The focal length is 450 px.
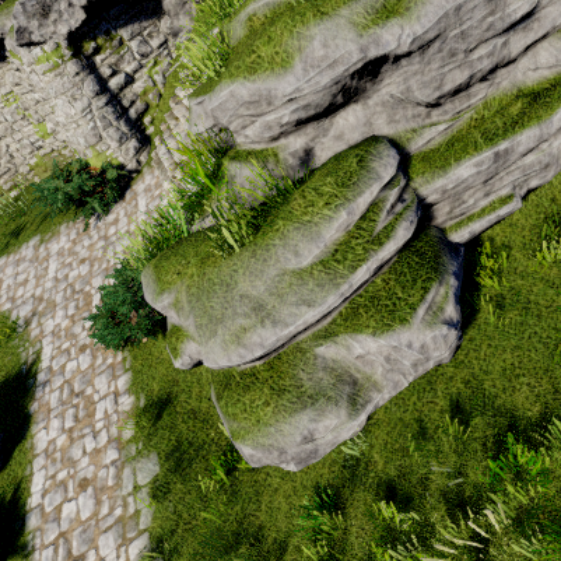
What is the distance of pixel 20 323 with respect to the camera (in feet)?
35.8

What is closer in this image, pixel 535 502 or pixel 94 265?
pixel 535 502

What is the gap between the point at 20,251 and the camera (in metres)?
13.1

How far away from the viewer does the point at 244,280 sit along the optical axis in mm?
4762

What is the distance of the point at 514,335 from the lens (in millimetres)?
5564

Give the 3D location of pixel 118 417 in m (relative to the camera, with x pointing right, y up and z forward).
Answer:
(-2.63, -2.25, 7.79)

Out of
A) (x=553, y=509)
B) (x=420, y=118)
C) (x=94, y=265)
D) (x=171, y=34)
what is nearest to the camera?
(x=553, y=509)

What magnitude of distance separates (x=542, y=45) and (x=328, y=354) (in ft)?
15.0

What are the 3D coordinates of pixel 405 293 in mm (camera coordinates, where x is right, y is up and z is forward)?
(1367, -131, 4744)

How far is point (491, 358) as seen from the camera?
5548 millimetres

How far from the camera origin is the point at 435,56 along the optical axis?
188 inches

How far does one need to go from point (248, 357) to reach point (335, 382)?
0.98 m

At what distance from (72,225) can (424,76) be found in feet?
34.3

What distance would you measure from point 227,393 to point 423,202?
330 cm

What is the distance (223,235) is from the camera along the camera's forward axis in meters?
5.53

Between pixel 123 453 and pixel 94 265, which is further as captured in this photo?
pixel 94 265

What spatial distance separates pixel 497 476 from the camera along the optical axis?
4.57 meters

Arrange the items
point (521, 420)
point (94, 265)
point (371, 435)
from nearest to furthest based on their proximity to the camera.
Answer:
point (521, 420), point (371, 435), point (94, 265)

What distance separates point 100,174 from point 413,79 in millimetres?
9689

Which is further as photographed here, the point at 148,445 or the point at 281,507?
the point at 148,445

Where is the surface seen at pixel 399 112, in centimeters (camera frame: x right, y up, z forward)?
(148, 207, 532)

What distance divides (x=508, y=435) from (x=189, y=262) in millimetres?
4060

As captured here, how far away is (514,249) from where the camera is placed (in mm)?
5793
